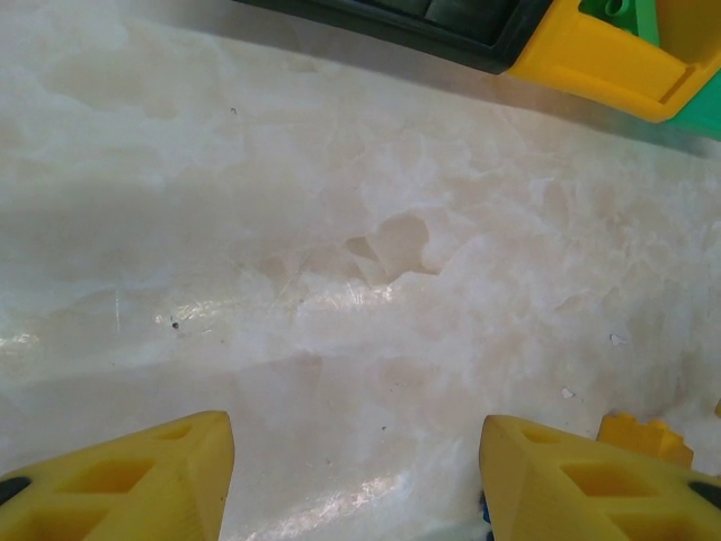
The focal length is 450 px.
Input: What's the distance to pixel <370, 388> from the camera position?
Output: 0.17m
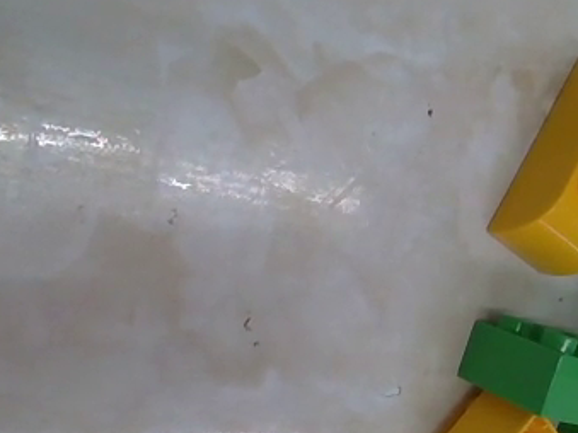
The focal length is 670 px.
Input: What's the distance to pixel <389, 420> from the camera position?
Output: 0.21m
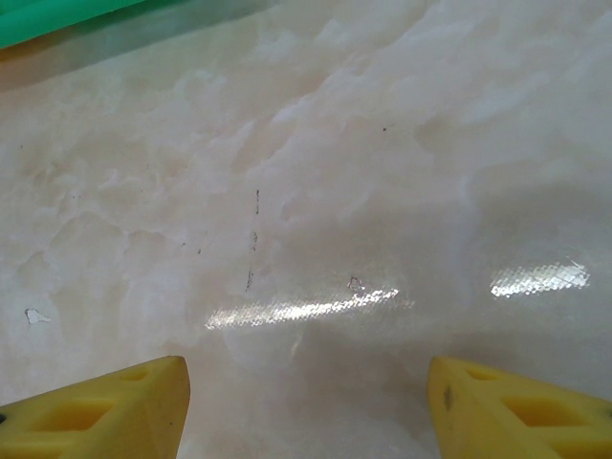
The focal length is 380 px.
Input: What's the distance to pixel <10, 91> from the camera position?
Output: 0.20m
